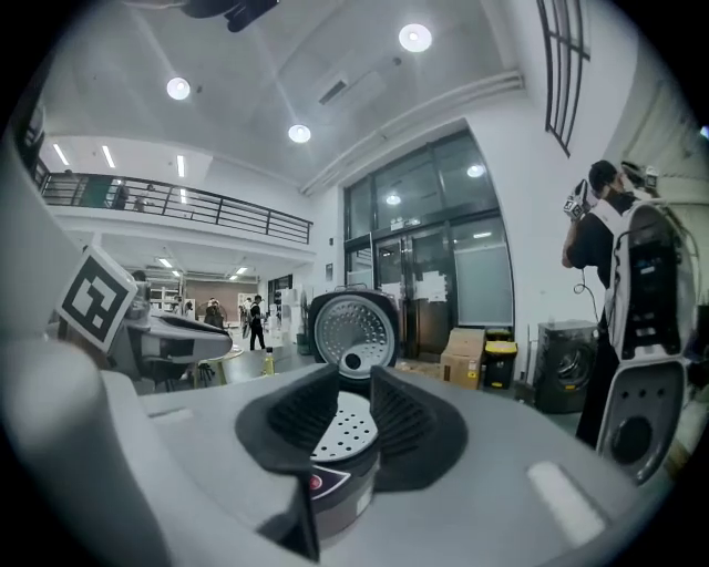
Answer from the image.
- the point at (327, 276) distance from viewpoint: 430 cm
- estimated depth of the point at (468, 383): 156 cm
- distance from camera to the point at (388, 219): 357 cm
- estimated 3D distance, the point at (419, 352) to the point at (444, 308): 96 cm
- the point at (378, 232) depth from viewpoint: 358 cm
